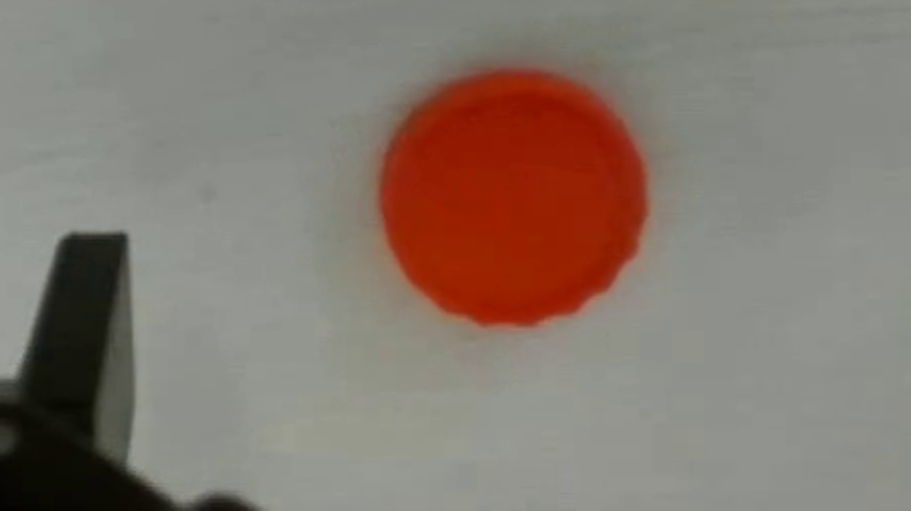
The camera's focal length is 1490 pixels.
| width of the round orange chip | 3.3 centimeters |
| the round orange chip depth from viewpoint | 18.3 centimeters |
